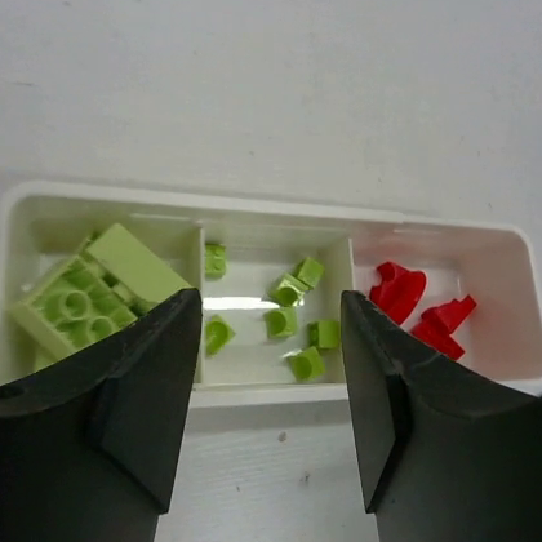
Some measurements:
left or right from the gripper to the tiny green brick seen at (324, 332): Right.
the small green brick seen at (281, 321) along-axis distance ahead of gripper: 7 centimetres.
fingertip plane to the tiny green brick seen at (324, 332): 6 centimetres.
